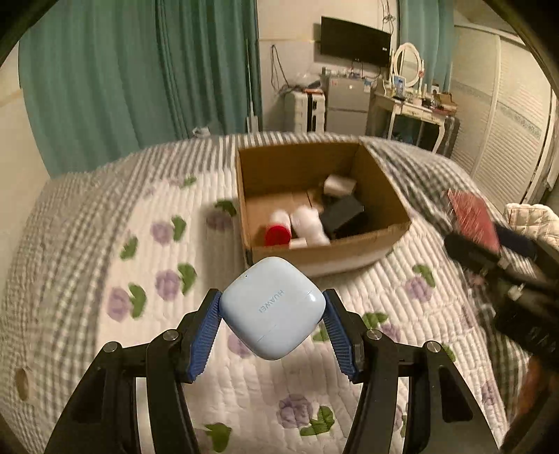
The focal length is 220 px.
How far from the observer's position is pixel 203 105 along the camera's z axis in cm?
177.4

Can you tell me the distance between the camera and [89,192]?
1.288 ft

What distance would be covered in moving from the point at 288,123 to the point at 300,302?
1.956 metres

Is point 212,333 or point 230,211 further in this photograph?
point 230,211

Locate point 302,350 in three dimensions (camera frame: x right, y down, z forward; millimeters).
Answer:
(38, 135, 235)

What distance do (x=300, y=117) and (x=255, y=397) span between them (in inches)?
70.80

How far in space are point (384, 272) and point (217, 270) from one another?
26.0 cm

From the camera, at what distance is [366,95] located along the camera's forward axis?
4.686 ft

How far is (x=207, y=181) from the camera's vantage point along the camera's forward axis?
1.380ft

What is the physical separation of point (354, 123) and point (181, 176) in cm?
176.3

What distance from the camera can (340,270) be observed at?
0.967ft

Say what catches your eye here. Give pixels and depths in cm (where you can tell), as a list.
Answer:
- pale-blue earbud case (273, 307): 9.9 cm
- quilt (348, 387)

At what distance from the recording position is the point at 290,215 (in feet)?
1.113

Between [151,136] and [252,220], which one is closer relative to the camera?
[252,220]

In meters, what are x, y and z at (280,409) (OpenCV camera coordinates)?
(0.011, 0.188, 0.184)

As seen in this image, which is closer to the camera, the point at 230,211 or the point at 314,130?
the point at 230,211

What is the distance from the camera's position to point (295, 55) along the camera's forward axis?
1435 millimetres

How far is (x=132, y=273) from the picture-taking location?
0.855 ft
